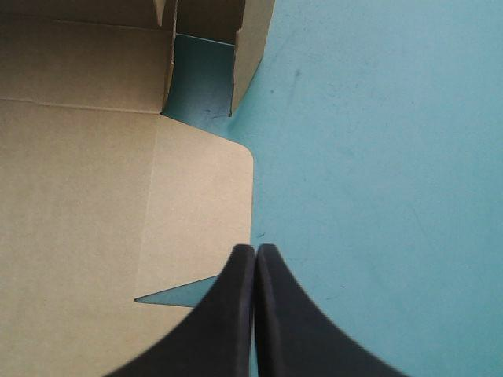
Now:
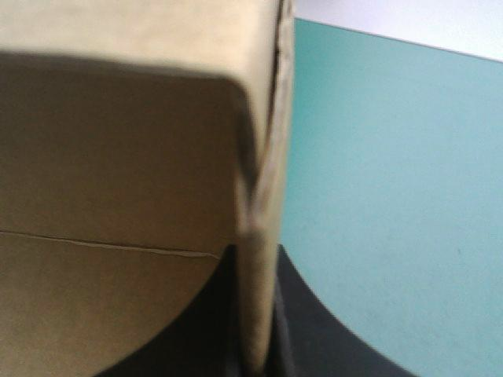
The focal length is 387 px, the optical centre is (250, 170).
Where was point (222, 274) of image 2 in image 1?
on the gripper
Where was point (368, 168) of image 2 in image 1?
out of view
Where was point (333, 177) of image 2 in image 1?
out of view
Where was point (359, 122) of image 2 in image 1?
out of view
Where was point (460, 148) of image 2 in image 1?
out of view
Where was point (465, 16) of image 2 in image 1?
out of view
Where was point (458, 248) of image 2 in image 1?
out of view
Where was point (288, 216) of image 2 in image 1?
out of view
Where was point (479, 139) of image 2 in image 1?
out of view
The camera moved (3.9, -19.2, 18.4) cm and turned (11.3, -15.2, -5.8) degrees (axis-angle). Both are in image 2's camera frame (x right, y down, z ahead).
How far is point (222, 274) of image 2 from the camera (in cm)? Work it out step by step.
Match in image 1: it moves with the camera, so can't triangulate
Depth by eye ~ 9.7 cm
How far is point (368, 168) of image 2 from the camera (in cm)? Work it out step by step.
Match in image 1: out of view, so can't triangulate
Depth by eye ~ 33.6 cm
